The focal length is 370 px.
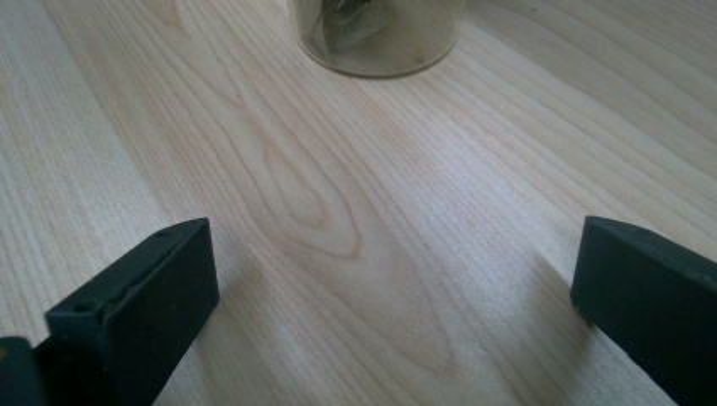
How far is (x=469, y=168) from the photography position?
0.372ft

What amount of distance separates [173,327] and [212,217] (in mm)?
46

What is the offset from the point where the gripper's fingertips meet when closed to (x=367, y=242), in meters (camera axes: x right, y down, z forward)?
(-0.006, 0.005, -0.010)

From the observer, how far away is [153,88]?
0.424 feet

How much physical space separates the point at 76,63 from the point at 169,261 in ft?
0.386

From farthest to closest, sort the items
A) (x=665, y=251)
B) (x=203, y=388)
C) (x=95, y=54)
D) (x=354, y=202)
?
(x=95, y=54), (x=354, y=202), (x=203, y=388), (x=665, y=251)

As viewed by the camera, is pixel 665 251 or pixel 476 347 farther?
pixel 476 347

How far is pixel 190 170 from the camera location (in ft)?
0.374

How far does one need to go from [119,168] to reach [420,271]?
9.7 centimetres

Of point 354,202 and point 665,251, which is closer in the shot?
point 665,251

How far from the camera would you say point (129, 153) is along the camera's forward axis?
4.60 inches

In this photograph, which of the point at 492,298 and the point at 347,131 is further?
the point at 347,131

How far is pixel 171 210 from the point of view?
0.108 meters

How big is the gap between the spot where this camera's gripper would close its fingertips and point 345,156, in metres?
0.025

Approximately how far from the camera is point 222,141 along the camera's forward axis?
0.390 ft

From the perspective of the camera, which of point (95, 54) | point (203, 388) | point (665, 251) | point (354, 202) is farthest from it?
point (95, 54)

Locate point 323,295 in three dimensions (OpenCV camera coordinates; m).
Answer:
(-0.009, 0.024, 0.096)

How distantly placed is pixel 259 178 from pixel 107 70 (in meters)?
0.077

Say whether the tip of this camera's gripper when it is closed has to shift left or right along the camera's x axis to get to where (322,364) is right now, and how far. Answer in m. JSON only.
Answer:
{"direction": "left", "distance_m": 0.017}

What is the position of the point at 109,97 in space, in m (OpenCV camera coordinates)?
(-0.087, -0.037, 0.128)

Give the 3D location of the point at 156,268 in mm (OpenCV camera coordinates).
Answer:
(-34, 11, 61)

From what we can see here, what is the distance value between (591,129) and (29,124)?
0.187 meters

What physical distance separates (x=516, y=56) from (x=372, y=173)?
7.4 centimetres

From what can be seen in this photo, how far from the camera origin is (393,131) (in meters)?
0.120

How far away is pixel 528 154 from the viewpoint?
4.55 inches

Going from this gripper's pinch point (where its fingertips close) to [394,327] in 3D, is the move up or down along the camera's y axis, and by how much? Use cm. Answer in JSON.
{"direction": "down", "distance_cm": 2.5}

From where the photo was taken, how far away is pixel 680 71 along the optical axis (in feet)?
0.430
